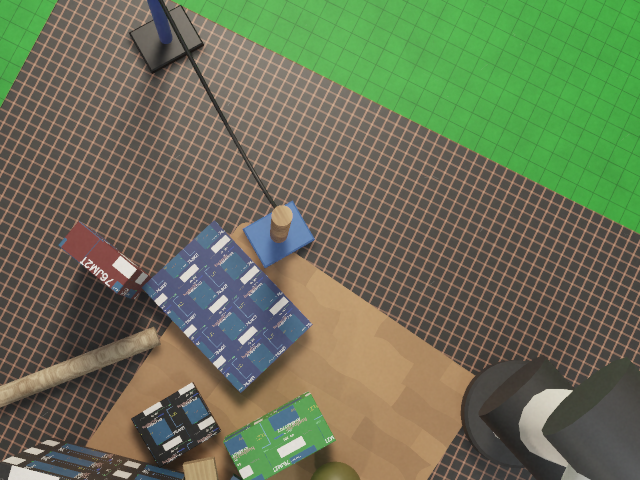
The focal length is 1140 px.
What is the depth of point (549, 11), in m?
2.191
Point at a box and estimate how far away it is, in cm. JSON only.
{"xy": [279, 439], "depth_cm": 137.5}
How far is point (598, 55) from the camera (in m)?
2.188
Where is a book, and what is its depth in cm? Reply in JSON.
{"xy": [227, 306], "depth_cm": 143.9}
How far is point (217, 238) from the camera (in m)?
1.446
